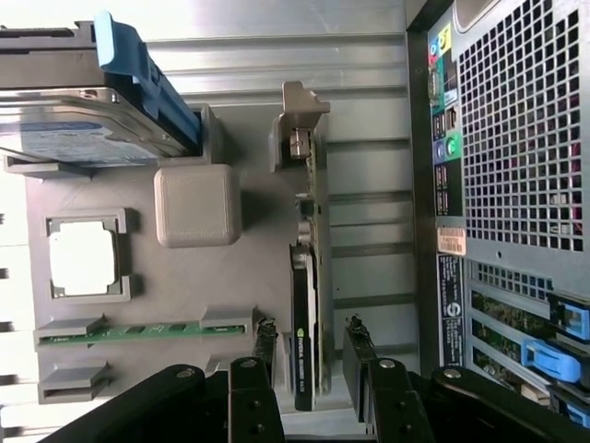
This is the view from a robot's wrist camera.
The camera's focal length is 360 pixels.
the gpu at <308, 304> depth (from camera):
19.5 cm
point <460, 161> depth (from camera):
22.5 cm
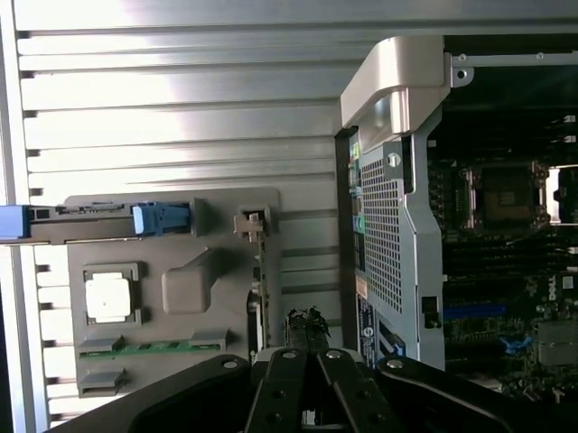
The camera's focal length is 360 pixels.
the gpu at <264, 288> depth (from camera):
30.6 cm
point <509, 332> depth (from camera):
37.9 cm
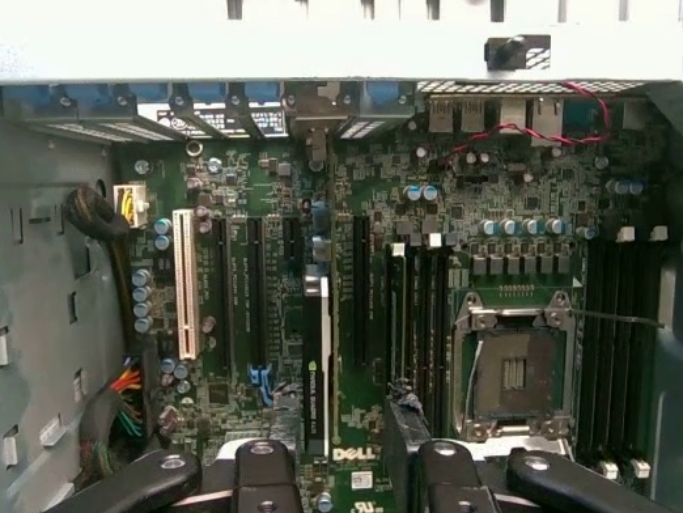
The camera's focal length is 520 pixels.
the motherboard at <228, 179> depth (from camera):
29.4 cm
point <134, 165> depth (from camera):
29.0 cm
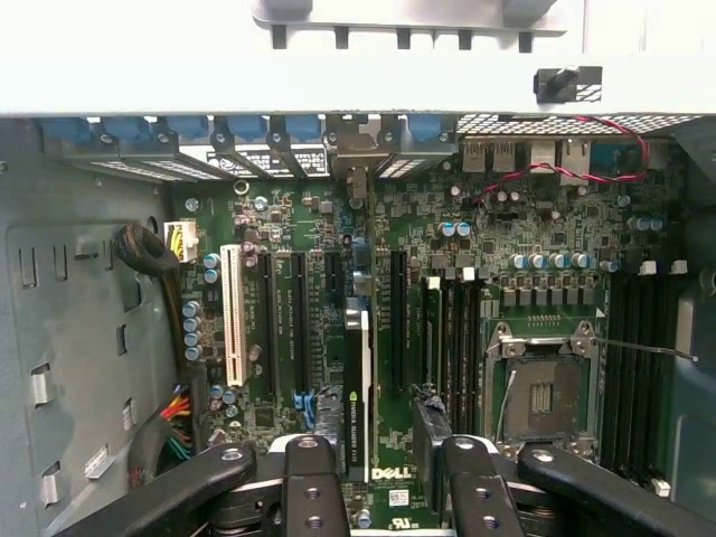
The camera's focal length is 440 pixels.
point <150, 318> depth (from camera):
24.8 cm
point <258, 201> depth (from camera):
26.8 cm
